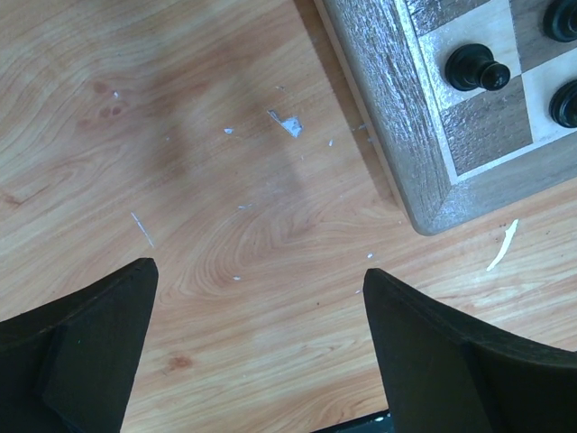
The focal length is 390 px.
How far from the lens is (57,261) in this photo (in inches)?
8.10

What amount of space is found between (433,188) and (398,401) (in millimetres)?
92

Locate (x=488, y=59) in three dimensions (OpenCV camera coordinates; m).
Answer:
(0.066, -0.052, 0.134)

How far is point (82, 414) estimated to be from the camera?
8.6cm

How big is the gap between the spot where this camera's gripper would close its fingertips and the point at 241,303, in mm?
88

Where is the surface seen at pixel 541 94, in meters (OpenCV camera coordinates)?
(0.094, -0.046, 0.152)

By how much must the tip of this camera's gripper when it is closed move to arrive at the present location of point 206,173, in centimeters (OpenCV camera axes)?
(-2.9, -4.1, 3.8)

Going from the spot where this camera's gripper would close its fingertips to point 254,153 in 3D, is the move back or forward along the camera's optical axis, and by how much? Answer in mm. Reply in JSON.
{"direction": "forward", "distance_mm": 35}

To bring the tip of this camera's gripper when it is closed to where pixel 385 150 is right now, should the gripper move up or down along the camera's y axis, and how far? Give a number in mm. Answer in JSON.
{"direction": "up", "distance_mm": 47}

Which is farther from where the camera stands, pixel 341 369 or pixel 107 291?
pixel 341 369

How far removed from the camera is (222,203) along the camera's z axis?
0.195 metres

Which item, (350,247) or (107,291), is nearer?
(107,291)

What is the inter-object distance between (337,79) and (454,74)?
0.048 metres

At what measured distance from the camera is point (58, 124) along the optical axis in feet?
0.554

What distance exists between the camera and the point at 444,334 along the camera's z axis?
8.4 centimetres

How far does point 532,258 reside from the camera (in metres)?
0.227

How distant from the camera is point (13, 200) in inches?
7.30

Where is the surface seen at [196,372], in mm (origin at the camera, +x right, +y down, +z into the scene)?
(-62, 105, 258)

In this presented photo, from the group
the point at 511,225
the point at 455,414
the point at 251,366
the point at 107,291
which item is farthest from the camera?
the point at 251,366

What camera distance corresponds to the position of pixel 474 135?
158mm

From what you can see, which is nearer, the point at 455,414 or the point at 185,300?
the point at 455,414

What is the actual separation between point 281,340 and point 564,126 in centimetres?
18.3

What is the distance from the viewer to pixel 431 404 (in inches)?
3.54

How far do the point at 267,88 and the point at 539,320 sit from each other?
0.728 feet

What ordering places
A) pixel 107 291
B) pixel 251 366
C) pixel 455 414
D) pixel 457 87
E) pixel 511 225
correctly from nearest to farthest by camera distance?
1. pixel 455 414
2. pixel 107 291
3. pixel 457 87
4. pixel 511 225
5. pixel 251 366

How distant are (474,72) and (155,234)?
15.9 cm

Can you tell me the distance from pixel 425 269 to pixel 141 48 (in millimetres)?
183
